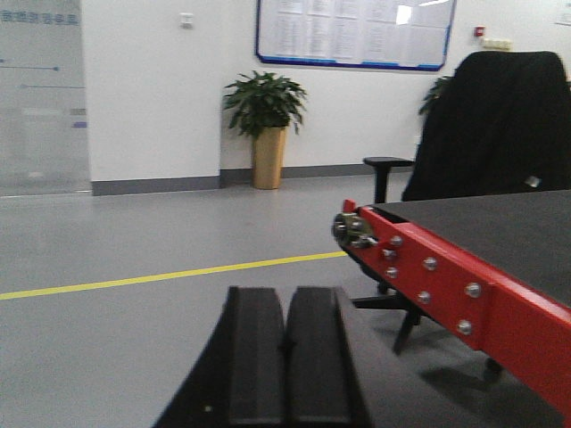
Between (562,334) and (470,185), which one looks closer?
(562,334)

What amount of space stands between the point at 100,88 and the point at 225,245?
155.4cm

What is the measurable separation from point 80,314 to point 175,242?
0.815 meters

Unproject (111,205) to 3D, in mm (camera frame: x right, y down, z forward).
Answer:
(-1238, 32, 3117)

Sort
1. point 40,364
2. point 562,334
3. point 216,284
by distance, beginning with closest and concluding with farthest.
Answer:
point 562,334 < point 40,364 < point 216,284

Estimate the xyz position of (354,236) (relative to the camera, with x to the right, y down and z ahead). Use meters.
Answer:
(0.124, 0.065, 0.797)

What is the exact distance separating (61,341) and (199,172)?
2072 millimetres

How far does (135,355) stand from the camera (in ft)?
5.179

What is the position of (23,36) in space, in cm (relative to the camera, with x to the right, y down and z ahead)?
(-173.4, -109.2, 291.3)

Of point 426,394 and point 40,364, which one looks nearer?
point 426,394

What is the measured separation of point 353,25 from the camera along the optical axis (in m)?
3.947

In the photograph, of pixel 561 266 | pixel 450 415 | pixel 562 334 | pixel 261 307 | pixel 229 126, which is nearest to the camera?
pixel 450 415

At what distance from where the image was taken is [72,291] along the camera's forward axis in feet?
6.469

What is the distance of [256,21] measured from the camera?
363.2 cm

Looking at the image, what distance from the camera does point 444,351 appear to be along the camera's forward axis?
1.700 metres

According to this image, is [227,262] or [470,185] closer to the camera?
[470,185]

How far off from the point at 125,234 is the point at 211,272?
0.730 meters

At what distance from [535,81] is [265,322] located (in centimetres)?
187.0

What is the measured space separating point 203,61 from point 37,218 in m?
1.611

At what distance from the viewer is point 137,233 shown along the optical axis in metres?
2.648

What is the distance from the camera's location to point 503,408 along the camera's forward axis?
142.9cm

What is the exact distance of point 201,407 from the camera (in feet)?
0.273

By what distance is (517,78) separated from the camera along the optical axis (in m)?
1.695
